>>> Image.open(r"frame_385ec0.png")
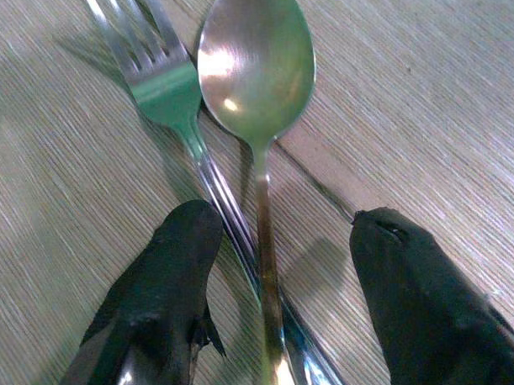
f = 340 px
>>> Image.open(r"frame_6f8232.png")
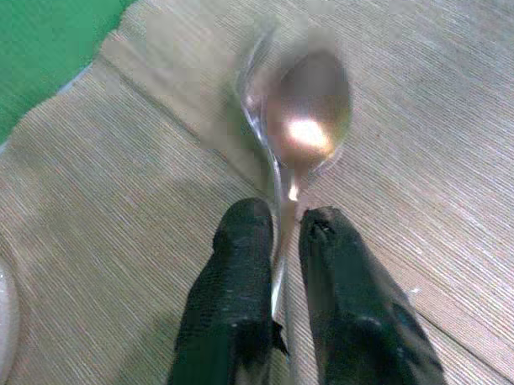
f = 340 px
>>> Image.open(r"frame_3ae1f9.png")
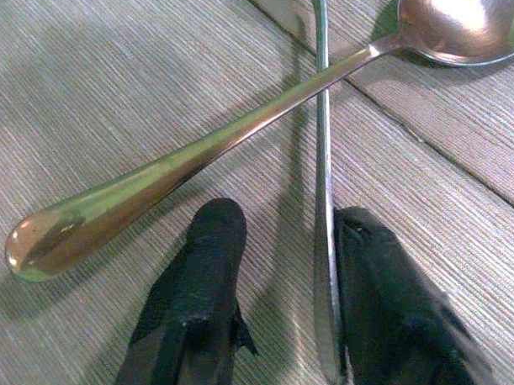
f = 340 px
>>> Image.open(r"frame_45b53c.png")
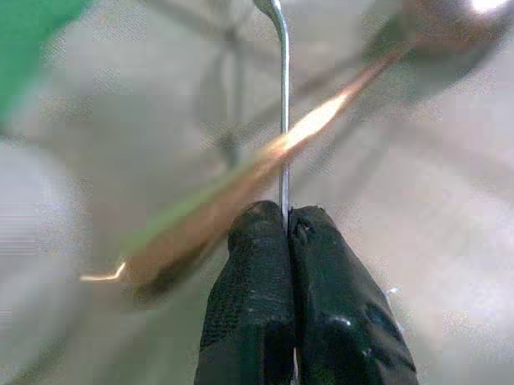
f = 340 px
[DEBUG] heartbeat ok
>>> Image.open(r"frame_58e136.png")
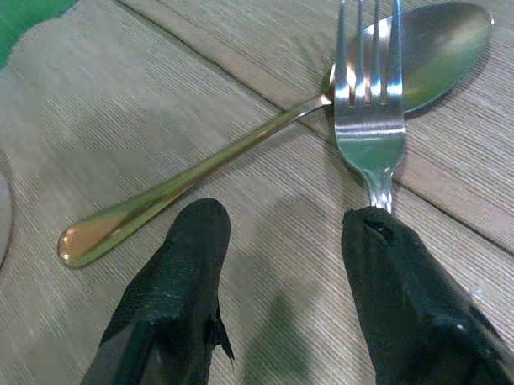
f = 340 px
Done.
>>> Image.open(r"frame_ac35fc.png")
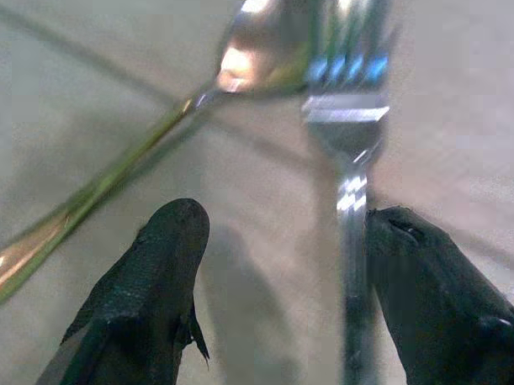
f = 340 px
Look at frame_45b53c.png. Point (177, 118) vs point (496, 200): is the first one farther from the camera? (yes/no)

yes

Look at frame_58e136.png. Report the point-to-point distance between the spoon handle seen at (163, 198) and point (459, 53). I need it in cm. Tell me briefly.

roughly 14 cm

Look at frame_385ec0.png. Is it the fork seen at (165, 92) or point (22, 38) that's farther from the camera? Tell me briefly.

Point (22, 38), it's more distant.

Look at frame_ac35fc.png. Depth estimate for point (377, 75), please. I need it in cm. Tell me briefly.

It's about 13 cm away.

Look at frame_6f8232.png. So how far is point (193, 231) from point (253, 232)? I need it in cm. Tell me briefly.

Approximately 7 cm.

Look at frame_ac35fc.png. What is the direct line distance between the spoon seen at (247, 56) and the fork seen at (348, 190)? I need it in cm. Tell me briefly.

Estimated: 7 cm.

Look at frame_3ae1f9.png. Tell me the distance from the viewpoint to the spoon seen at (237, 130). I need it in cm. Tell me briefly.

It's 10 cm away.

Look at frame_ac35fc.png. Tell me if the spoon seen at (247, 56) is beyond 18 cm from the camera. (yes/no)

no

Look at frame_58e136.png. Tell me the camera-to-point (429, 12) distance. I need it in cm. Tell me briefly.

Point (429, 12) sits about 15 cm away.

